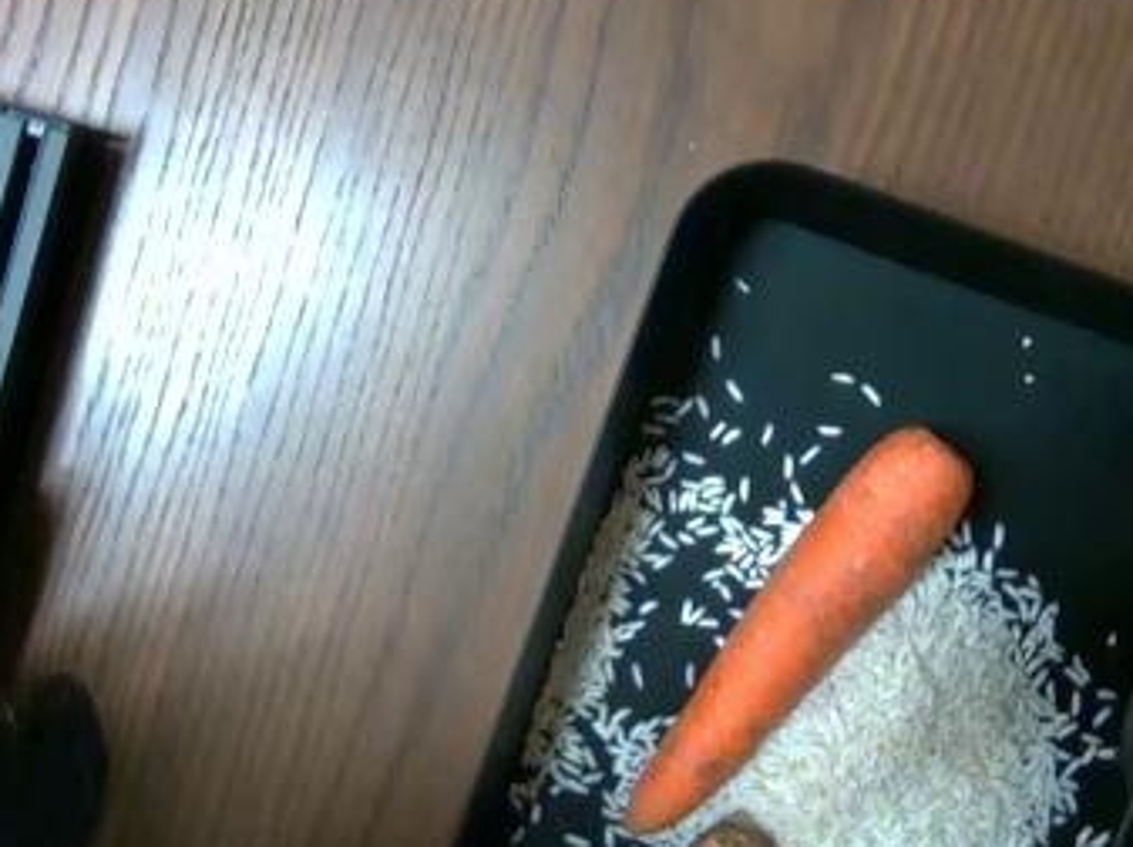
- Ignoring the half of the frame that the carrot is missing from, which half remains to look at, right or left?
A: right B: left
- A
- To push the carrot off the farther of the photo's left and right edges, which side of it do I poke, left or right?
A: left B: right
- B
